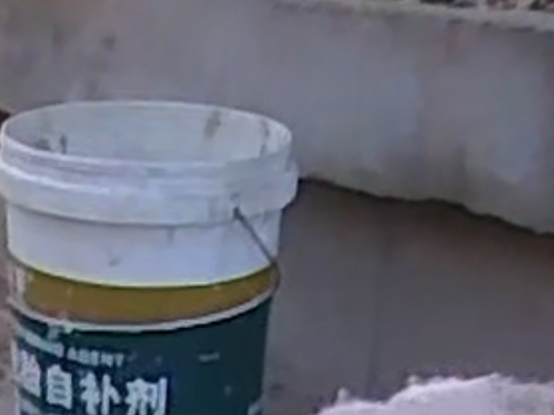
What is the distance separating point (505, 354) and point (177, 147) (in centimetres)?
40.1

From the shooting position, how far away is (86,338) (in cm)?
138.8

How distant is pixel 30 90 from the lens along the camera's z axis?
189.2 cm

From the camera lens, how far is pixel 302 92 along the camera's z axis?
1587 mm

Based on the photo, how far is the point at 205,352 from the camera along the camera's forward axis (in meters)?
1.408

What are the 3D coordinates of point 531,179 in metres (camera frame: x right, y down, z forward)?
(0.240, -0.026, 1.440)

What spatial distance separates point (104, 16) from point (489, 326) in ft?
1.885

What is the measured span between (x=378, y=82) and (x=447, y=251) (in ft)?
0.631

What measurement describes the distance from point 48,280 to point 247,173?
21.6 cm

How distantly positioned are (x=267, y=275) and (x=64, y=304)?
0.654ft

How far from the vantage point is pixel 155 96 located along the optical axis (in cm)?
159.8

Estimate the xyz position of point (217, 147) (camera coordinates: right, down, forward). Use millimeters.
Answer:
(-63, -63, 1565)

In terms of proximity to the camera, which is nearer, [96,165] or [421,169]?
[96,165]

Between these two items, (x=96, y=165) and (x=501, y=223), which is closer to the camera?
(x=96, y=165)

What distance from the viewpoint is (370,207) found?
1.544m

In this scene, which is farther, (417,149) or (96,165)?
(417,149)

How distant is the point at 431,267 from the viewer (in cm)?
154.4

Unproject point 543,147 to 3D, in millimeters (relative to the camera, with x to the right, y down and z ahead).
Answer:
(248, -55, 1423)

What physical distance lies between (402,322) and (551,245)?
18.0 centimetres

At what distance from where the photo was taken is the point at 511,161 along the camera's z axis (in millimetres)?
1452

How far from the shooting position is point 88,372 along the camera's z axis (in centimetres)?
139.0
